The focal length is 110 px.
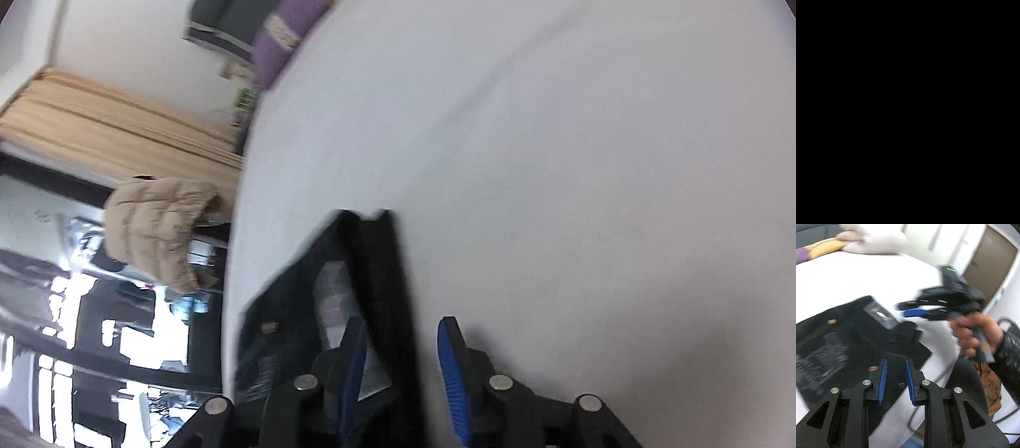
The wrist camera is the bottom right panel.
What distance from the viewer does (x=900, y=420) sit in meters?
0.200

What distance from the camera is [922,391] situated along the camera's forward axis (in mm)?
72

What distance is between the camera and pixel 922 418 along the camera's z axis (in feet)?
0.712

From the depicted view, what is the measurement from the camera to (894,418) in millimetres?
200

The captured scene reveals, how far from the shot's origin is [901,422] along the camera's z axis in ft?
0.645

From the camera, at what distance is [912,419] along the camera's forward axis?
208 millimetres
